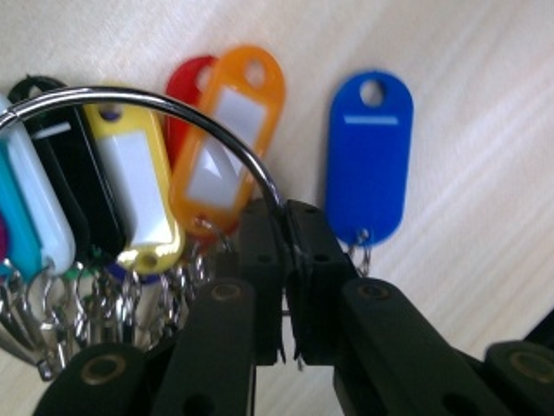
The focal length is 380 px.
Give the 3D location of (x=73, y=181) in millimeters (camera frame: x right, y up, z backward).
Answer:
(-48, 6, -84)

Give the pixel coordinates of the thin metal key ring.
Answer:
(92,101)

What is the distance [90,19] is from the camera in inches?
3.30

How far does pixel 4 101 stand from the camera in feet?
0.26

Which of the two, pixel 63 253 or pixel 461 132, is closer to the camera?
pixel 63 253

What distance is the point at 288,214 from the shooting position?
0.09 meters

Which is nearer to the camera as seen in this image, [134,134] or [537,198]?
[134,134]

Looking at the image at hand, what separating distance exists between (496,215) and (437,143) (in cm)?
3.1

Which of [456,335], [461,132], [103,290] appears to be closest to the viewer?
[103,290]

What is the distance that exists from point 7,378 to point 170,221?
0.261 ft

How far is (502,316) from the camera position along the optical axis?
5.11 inches

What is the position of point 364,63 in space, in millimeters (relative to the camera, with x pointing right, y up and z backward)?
(22, 37, -98)

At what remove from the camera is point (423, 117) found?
10.5 cm

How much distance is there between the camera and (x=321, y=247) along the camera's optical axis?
76mm

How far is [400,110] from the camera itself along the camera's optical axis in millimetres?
98

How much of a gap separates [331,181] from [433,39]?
4.5 centimetres

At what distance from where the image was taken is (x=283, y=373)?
121 millimetres

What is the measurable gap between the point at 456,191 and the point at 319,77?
0.172ft
